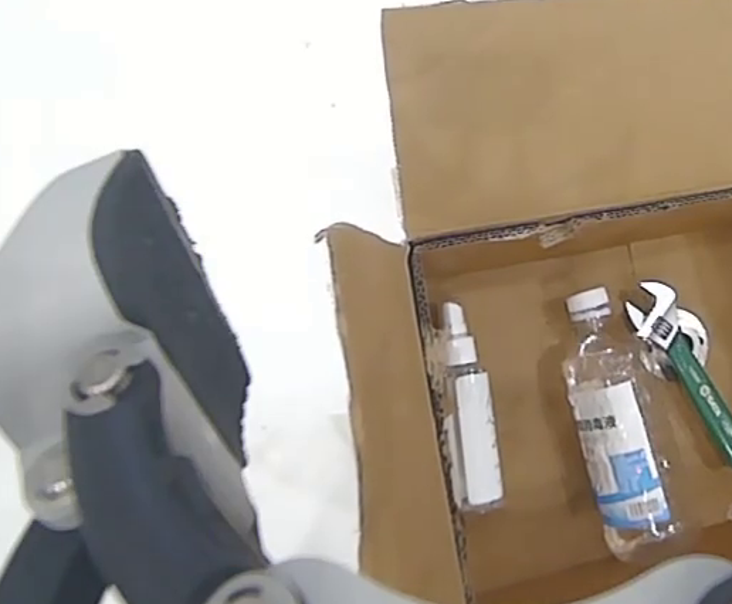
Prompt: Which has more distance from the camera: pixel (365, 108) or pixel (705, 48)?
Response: pixel (365, 108)

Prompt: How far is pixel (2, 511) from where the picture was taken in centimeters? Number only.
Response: 51.5

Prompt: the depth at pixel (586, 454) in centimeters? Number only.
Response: 47.7

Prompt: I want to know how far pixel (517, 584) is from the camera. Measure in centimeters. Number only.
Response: 49.6

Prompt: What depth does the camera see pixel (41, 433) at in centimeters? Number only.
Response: 9.9

